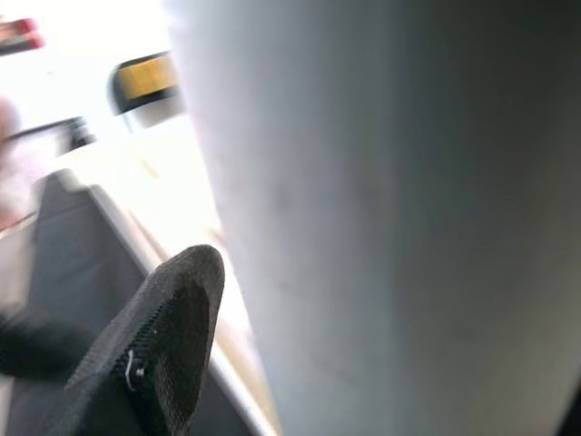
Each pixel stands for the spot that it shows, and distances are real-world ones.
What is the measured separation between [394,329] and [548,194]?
0.033 meters

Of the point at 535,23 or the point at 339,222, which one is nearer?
the point at 535,23

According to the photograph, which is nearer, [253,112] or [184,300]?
[253,112]

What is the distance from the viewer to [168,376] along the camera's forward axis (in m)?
0.061

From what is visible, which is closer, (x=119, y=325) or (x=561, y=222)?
(x=561, y=222)

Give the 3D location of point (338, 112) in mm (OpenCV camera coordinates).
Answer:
(6, -13, 45)

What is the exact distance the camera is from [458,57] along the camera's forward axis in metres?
0.039

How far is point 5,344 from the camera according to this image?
0.436 feet

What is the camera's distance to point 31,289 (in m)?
0.313

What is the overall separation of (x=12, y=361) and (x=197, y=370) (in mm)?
107

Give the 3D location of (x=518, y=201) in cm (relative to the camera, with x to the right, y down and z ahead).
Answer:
(2.8, -0.2, 4.6)

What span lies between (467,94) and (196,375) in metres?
0.064

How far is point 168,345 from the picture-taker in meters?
0.063

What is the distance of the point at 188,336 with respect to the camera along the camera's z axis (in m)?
0.067

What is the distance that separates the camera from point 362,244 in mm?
58

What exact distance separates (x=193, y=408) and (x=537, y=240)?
2.56 inches

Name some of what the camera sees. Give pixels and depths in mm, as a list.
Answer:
- leg [390,218]: 52 mm

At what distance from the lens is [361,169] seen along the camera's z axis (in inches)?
1.94
